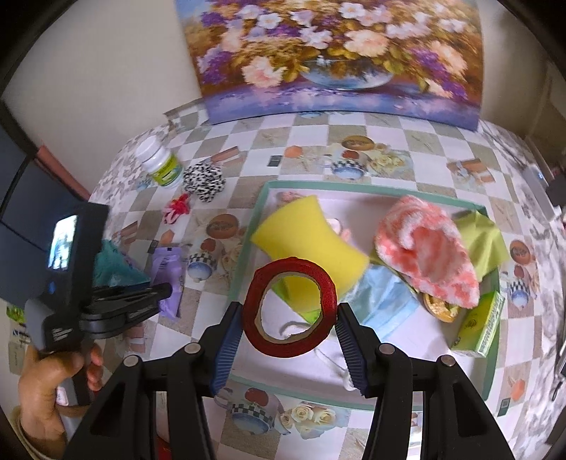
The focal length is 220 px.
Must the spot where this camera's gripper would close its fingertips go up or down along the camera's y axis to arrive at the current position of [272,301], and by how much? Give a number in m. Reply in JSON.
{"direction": "down", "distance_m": 0.020}

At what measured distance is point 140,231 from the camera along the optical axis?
0.341 metres

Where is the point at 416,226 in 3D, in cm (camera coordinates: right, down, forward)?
(9.5, -1.7, 13.8)

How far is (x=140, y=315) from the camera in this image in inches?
5.61

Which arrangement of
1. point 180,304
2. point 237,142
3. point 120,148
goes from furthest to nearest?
point 120,148, point 237,142, point 180,304

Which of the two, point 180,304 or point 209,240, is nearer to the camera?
point 180,304

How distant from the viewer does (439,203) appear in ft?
0.712

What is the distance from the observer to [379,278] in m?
0.195

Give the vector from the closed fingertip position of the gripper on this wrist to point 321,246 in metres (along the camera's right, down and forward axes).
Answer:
(0.029, -0.039, 0.053)

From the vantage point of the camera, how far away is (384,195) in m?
0.238

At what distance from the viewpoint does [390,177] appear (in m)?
0.267

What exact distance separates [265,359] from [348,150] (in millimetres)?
307

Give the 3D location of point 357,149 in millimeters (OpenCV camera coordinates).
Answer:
(110, -155, 299)

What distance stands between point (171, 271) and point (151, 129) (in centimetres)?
60.9

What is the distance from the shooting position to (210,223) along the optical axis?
0.998 feet

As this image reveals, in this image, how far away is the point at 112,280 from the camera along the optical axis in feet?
0.707

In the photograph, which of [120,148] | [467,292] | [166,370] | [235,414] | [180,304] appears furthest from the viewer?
[120,148]

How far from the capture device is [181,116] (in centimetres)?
46.7

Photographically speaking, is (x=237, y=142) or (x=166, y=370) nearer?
(x=166, y=370)

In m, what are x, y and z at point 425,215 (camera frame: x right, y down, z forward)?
(0.099, -0.024, 0.131)

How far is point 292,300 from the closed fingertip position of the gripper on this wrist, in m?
0.064

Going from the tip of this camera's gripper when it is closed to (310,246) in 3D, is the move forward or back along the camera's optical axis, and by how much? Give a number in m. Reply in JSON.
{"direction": "forward", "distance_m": 0.057}

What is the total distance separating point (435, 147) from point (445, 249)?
25.6 cm

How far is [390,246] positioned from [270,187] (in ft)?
0.540

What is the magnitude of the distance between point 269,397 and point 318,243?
0.168m

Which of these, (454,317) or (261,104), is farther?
(261,104)

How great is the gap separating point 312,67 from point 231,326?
0.424 metres
